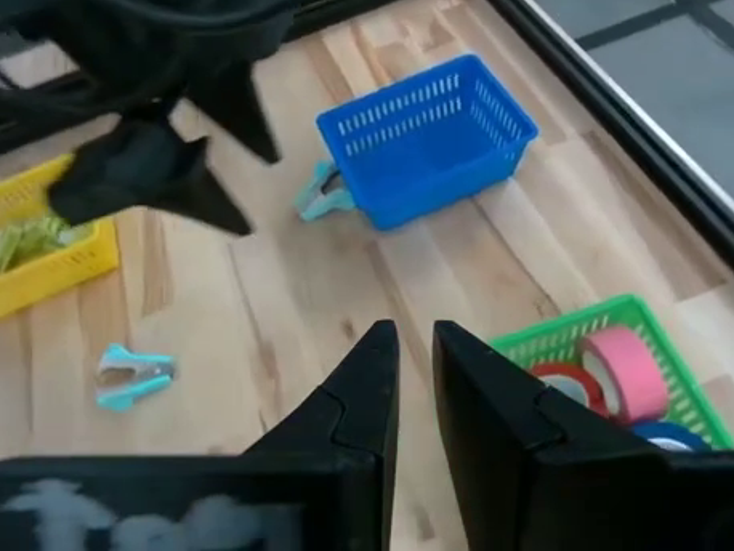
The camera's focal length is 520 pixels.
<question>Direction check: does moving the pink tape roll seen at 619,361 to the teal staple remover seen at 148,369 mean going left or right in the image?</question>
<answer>Left.</answer>
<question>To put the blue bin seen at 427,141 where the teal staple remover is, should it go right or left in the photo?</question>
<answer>Left.</answer>
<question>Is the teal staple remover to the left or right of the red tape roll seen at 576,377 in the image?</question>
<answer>Left.</answer>
